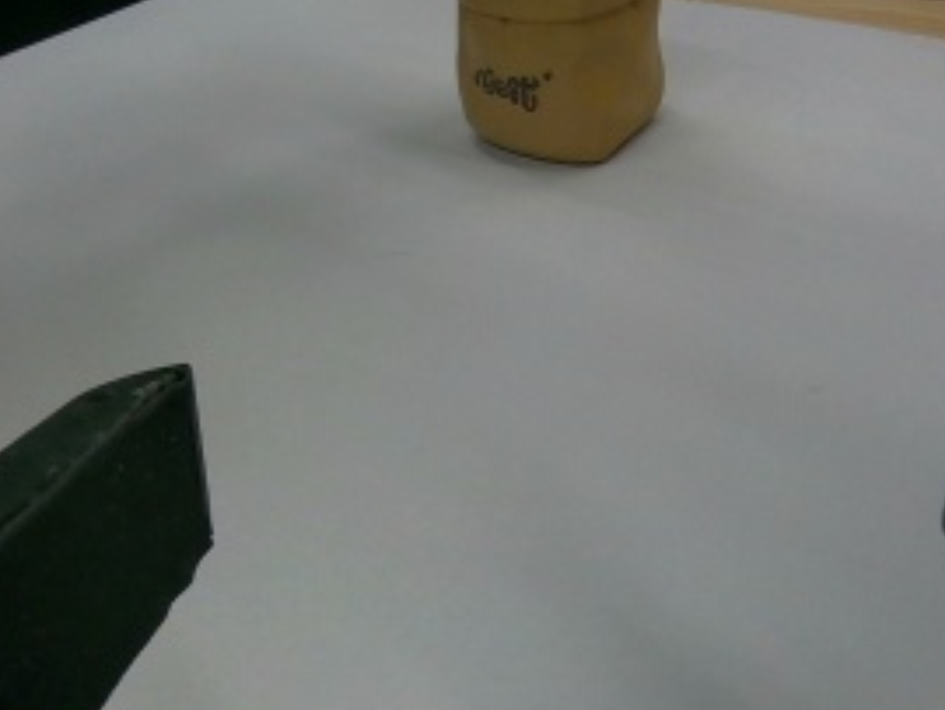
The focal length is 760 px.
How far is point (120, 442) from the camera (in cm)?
7.4
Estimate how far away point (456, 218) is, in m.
0.288
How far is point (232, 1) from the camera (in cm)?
55.0
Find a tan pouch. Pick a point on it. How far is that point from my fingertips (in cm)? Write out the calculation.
Where the fingertips would meet: pixel (566, 383), depth ≈ 11.2 cm
Tan pouch: pixel (554, 29), depth ≈ 26.8 cm
Forward = object depth − fingertip depth = 26.8 − 11.2 = 15.6 cm
Right of the fingertips ≈ 0.8 cm
Down from the fingertips ≈ -11.6 cm
Distance = √(forward² + right² + down²) = √(15.6² + 0.8² + (-11.6)²) = 19.5 cm
